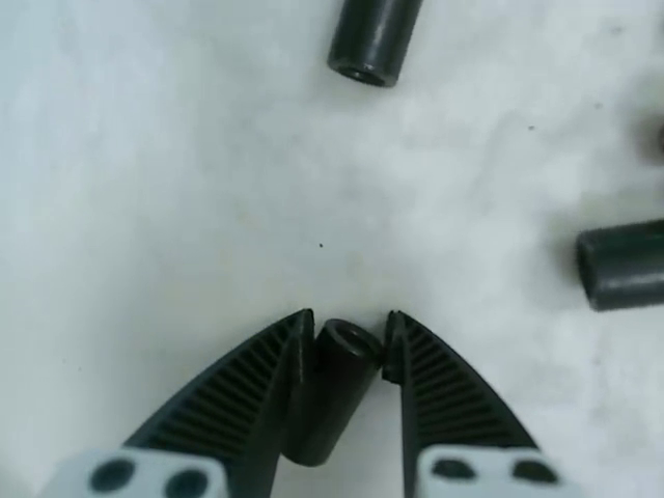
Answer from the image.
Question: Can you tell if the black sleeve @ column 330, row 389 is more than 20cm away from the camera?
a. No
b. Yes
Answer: a. No

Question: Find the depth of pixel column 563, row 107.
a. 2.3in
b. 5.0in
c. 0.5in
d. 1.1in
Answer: b. 5.0in

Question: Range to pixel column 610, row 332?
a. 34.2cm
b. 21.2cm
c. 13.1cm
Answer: c. 13.1cm

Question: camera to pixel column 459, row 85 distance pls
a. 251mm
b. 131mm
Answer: b. 131mm

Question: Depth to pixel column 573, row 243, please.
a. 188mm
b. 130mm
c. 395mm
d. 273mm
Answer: b. 130mm

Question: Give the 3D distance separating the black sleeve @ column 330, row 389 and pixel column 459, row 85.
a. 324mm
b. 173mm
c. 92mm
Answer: c. 92mm

